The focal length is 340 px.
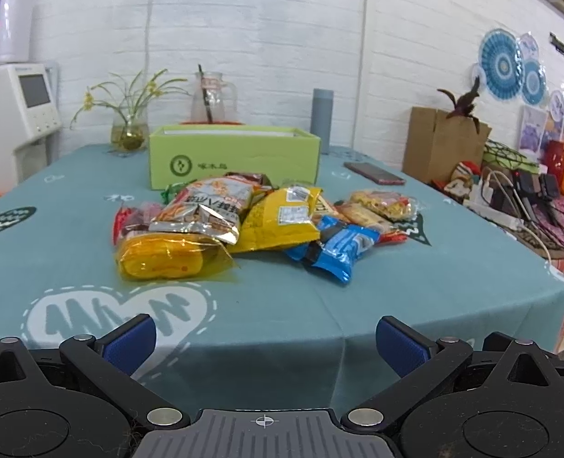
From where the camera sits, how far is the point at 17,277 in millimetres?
269

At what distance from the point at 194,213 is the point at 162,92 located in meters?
0.66

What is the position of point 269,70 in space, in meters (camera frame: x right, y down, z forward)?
(-0.035, -0.485, 0.966)

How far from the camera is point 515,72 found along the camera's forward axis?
112.2 centimetres

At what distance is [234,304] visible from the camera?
0.935ft

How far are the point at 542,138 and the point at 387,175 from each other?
4.071ft

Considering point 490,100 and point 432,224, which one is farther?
point 490,100

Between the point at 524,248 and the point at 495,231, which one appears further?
the point at 495,231

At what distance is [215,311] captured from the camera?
0.27 m

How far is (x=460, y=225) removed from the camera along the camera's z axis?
1.645 ft

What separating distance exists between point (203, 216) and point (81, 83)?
866 mm

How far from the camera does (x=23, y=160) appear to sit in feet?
2.38

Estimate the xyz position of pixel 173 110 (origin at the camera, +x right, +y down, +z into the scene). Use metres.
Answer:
(-0.324, -0.361, 0.953)

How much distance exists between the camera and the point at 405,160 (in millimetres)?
1167

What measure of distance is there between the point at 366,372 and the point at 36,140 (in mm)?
934

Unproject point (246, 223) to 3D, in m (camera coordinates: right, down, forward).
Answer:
(-0.038, -0.006, 0.357)

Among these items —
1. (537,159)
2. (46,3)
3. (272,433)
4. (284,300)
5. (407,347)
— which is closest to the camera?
(272,433)

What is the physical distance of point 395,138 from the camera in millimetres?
1142

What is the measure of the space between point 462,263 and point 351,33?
88.8cm

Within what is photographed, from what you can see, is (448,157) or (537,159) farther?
(537,159)

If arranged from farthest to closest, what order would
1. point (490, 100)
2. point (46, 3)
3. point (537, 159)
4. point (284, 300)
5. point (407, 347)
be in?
1. point (537, 159)
2. point (490, 100)
3. point (46, 3)
4. point (284, 300)
5. point (407, 347)

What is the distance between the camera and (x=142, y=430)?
0.06 metres

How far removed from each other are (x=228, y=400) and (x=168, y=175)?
0.39 meters
